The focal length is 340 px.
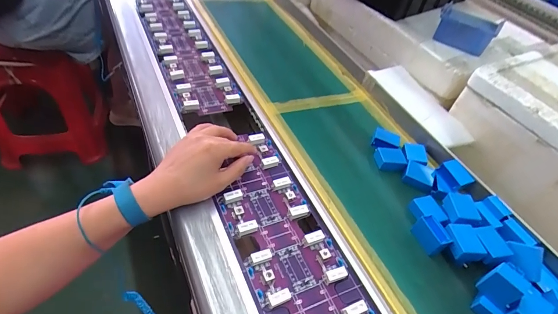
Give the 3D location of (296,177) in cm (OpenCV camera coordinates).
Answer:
(2.1, 2.7, 44.4)

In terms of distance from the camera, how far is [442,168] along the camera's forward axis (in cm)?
44.9

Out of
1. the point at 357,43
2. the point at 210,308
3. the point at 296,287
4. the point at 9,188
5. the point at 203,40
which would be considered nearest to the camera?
the point at 210,308

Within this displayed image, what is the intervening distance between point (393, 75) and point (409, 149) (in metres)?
0.19

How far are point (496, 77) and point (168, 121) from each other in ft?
1.61

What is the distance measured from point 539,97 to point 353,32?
0.38 metres

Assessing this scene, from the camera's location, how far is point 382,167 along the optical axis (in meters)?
0.47

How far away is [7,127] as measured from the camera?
1252 mm

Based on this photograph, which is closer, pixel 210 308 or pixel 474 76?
pixel 210 308

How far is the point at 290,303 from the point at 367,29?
595mm

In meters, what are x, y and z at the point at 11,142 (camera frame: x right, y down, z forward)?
(-1.063, -0.059, 1.284)

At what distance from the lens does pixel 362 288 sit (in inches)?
14.21

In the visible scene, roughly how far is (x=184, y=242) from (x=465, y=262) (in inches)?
11.83

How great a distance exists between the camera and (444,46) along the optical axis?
616 millimetres

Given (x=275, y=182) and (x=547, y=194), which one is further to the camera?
(x=547, y=194)

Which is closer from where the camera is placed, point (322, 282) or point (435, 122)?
point (322, 282)

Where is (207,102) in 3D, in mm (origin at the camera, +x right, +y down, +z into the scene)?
(-117, -89, 542)

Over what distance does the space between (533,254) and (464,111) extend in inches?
10.66

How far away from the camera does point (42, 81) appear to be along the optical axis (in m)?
1.07

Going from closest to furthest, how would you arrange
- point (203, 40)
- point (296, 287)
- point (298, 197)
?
point (296, 287) → point (298, 197) → point (203, 40)

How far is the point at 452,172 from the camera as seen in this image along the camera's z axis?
1.455 feet

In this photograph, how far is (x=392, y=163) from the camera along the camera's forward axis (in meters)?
0.47

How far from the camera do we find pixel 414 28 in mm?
657
